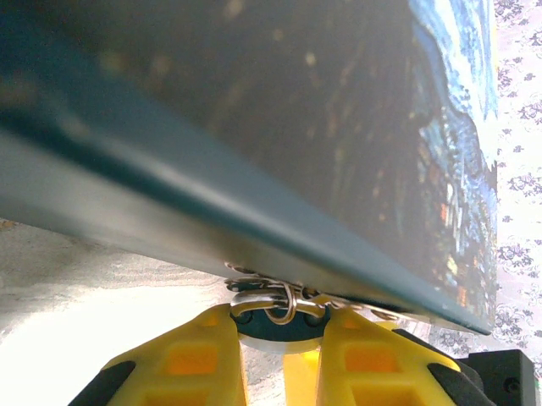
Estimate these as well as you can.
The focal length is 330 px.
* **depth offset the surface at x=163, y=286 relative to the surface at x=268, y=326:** 5.0 centimetres
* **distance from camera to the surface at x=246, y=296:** 8.3 centimetres
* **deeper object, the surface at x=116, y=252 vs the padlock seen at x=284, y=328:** The surface at x=116, y=252
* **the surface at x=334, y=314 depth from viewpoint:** 8.2 centimetres
